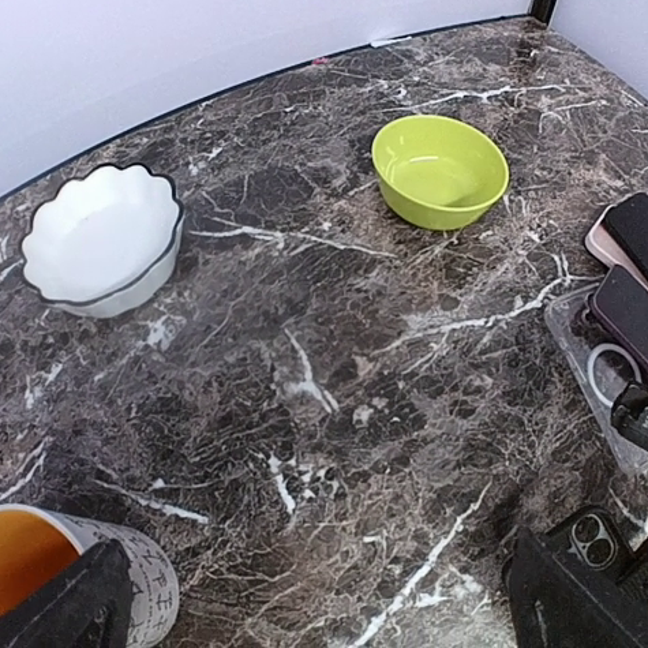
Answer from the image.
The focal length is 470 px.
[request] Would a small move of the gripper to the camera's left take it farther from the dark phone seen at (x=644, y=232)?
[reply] yes
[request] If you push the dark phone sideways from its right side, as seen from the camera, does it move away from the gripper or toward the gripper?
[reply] toward the gripper
